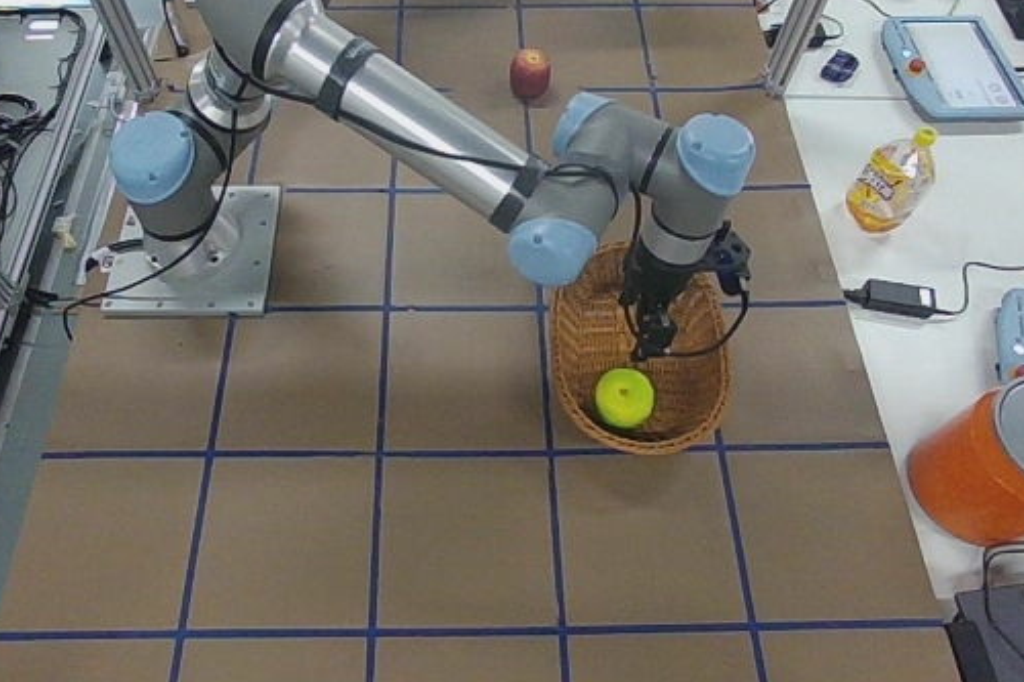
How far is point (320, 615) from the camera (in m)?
0.957
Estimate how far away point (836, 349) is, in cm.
114.0
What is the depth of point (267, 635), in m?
0.946
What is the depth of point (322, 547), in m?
1.001
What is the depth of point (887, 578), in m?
0.972
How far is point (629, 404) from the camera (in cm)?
100.6
